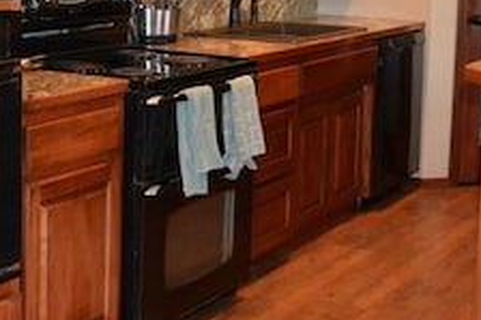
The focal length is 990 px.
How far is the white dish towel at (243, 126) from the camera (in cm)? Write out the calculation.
Opposite edges: (239, 76), (245, 170)
Real span ≈ 34.4 cm
Apparent span = √((245 − 239)² + (170 − 76)²) = 94 px
Distance = focal length × real span ÷ apparent span = 990 × 34.4 ÷ 94 = 362.3 cm
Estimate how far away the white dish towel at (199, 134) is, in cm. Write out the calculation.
Opposite edges: (192, 87), (206, 194)
Real span ≈ 37.2 cm
Apparent span = √((206 − 192)² + (194 − 87)²) = 108 px
Distance = focal length × real span ÷ apparent span = 990 × 37.2 ÷ 108 = 341.0 cm
